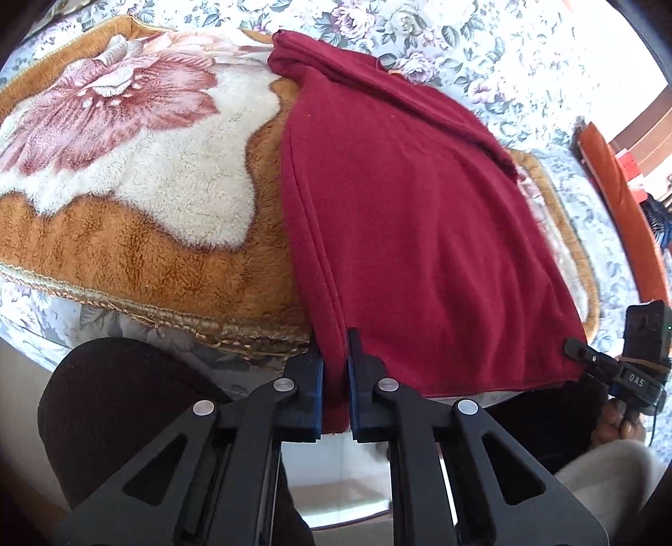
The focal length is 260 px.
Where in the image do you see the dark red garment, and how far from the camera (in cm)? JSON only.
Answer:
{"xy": [411, 235], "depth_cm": 16.8}

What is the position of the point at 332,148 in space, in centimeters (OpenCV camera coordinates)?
(-0.1, -9.1, 17.0)

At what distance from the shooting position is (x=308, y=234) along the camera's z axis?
115mm

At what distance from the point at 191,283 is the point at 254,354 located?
0.054m

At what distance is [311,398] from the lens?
75mm

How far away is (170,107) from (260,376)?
212 millimetres

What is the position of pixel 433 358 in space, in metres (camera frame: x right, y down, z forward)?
(0.063, 0.053, 0.149)

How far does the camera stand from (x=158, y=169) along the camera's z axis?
0.122 meters

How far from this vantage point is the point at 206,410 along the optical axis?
0.207 feet

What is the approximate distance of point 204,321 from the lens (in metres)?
0.123

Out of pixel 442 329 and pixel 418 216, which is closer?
pixel 442 329

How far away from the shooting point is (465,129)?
28.8 centimetres

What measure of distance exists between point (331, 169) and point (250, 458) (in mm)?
161

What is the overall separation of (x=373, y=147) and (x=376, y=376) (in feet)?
0.576

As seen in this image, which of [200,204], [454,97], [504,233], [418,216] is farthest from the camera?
[454,97]

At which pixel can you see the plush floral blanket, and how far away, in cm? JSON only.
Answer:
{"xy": [125, 235], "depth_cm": 10.4}

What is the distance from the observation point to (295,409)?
0.071 meters

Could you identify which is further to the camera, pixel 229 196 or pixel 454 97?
pixel 454 97

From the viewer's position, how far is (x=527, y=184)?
0.398 metres
